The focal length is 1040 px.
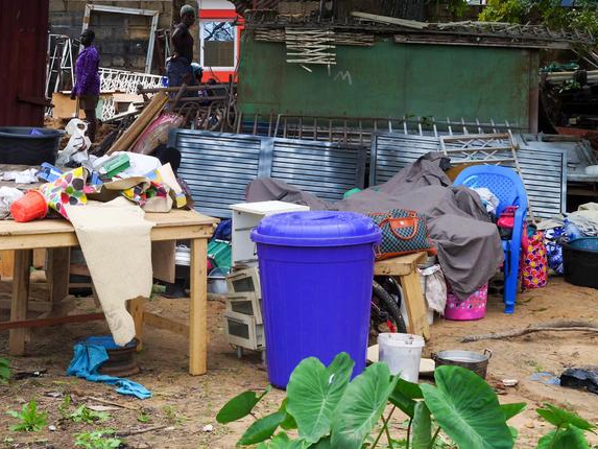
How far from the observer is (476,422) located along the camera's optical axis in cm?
381

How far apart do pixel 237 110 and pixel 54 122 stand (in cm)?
962

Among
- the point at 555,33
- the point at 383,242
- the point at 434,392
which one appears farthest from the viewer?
the point at 555,33

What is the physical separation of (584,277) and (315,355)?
456 cm

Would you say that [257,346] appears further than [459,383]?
Yes

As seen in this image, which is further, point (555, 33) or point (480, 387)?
point (555, 33)

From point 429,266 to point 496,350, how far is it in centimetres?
94

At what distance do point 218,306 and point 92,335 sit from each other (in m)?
1.60

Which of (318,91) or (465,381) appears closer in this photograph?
(465,381)

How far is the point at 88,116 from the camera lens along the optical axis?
1656cm

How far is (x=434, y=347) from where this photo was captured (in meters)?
7.58

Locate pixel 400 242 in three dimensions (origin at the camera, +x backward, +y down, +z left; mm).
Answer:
(-7696, 135, -746)

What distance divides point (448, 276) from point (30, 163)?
3.30 m

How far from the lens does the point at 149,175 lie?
255 inches

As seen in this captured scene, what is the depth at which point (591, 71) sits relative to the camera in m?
19.2

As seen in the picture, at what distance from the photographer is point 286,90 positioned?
11953 millimetres

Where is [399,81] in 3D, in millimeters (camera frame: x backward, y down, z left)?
(-11930, -1626, -1144)

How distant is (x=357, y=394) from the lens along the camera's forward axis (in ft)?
12.7

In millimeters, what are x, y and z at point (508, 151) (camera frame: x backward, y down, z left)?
(-11040, -766, -2216)

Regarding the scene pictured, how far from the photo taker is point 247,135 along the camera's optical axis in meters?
11.1

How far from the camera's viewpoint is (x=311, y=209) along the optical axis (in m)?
8.70

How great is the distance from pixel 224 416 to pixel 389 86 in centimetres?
811

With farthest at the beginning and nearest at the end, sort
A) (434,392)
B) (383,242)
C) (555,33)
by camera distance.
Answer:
1. (555,33)
2. (383,242)
3. (434,392)
